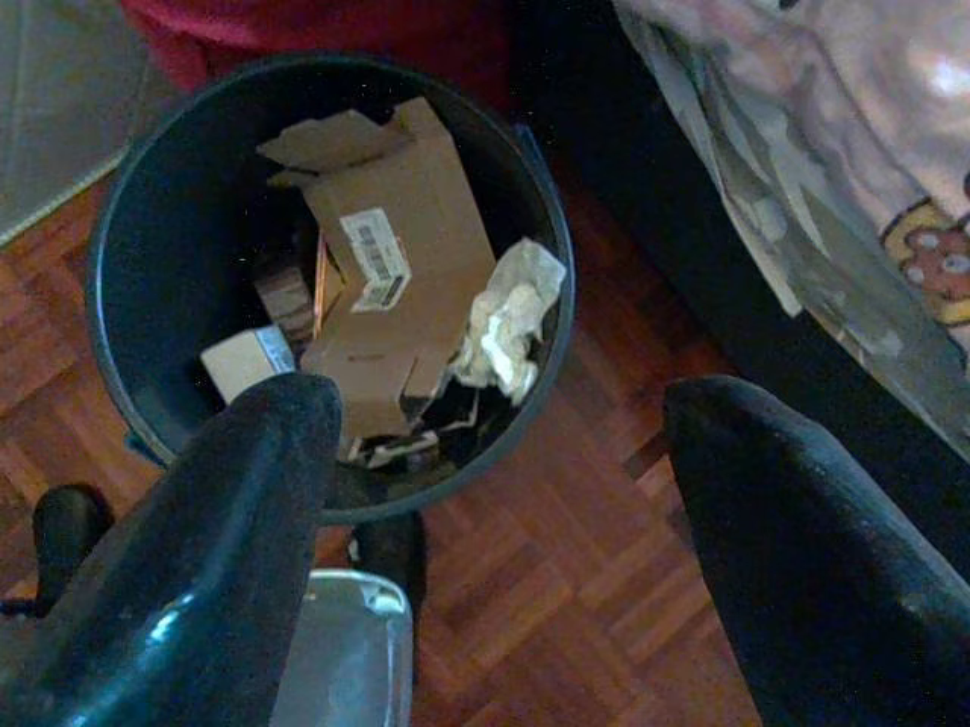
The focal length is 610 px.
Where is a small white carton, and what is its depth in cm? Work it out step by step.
Location: (246, 358)
Edge pixels: (210, 379), (286, 341)
Apparent span = √((286 − 210)² + (379 − 341)²) = 85 px
Actual span ≈ 5.9 cm
Depth = focal length × actual span / apparent span = 610 × 5.9 / 85 = 42.3 cm
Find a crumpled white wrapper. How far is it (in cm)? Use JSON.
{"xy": [510, 318], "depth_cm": 39.8}
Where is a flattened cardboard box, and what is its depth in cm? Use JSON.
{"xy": [388, 290], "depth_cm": 50.0}
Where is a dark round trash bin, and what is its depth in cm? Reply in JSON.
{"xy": [128, 229], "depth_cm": 37.7}
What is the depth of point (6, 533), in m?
0.629
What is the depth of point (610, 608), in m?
0.660
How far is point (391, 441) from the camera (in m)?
0.425
